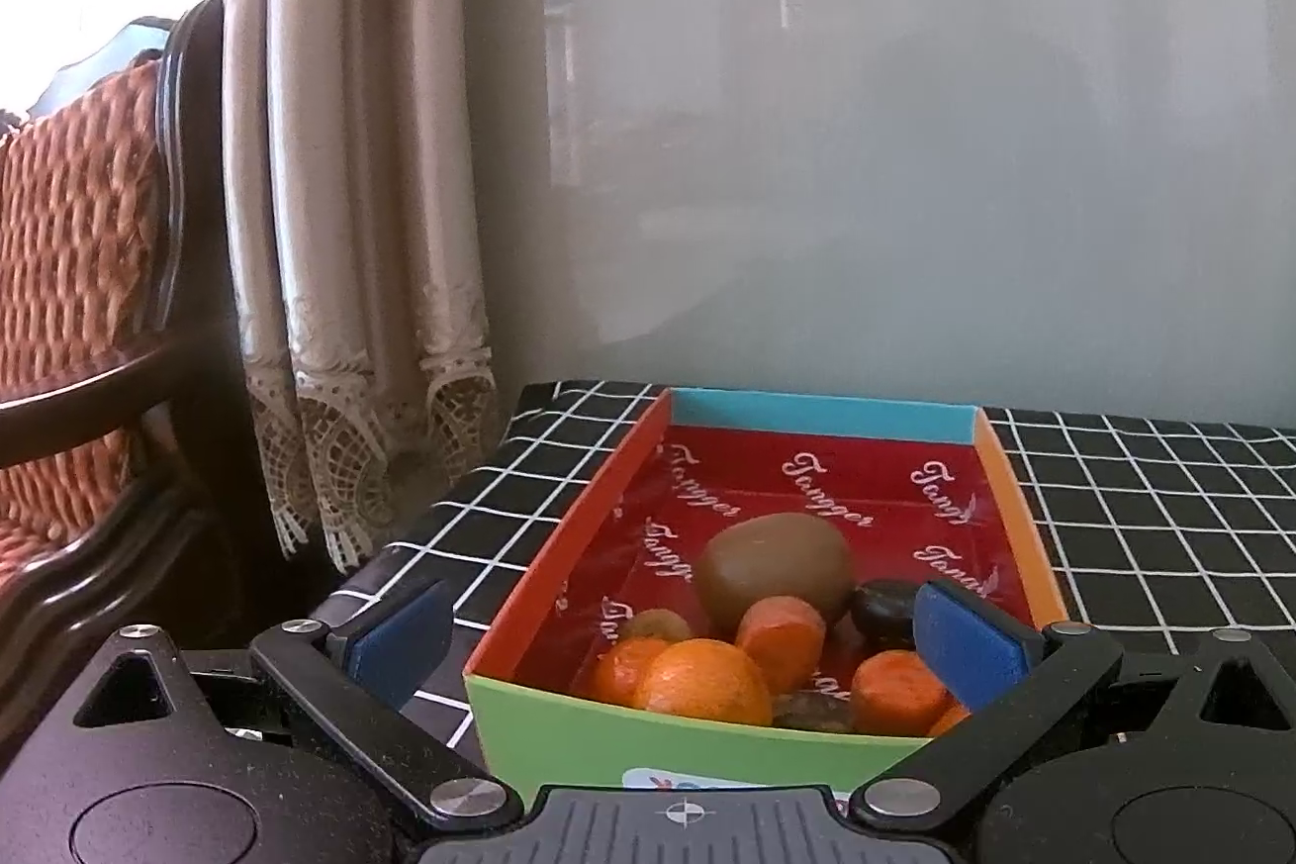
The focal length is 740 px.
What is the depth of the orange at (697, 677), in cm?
19.4
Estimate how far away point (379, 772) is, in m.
0.063
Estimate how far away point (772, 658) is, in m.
0.232
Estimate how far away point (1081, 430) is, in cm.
46.3
